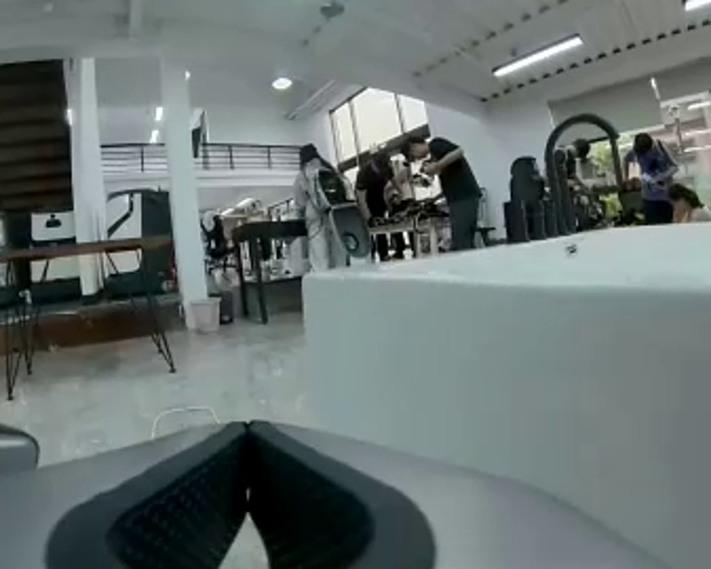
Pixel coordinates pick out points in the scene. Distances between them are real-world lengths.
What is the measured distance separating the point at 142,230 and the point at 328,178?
1.783 m

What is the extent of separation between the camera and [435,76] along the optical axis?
421.0cm

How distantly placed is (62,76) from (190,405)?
3.480 meters

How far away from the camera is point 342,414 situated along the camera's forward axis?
1.092 ft

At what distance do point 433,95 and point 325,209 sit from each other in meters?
3.351

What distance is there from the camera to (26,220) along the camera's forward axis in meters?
2.194

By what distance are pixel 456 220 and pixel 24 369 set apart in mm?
3489

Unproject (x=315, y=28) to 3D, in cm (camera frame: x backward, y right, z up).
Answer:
(-281.3, -24.0, 268.4)

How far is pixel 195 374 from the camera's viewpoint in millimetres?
1476

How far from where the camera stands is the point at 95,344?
1910mm

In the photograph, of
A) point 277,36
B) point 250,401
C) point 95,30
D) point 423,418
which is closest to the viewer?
point 423,418

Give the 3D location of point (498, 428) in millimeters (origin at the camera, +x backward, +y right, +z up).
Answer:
(-203, 96, -91)

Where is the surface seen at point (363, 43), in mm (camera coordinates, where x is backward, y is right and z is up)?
(-3234, 269, 2752)

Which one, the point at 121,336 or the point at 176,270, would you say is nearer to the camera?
the point at 121,336

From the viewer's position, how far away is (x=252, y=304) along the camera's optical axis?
9.471 ft

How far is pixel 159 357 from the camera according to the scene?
1.703m

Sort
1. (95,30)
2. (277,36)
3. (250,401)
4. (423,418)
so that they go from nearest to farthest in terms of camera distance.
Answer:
(423,418)
(250,401)
(95,30)
(277,36)

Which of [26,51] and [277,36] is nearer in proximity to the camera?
[26,51]

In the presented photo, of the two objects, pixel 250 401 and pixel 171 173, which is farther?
pixel 171 173

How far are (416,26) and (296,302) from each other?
328.4cm

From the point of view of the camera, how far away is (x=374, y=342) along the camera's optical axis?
0.287m

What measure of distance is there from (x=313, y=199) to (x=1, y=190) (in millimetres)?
3919

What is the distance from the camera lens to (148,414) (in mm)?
1026
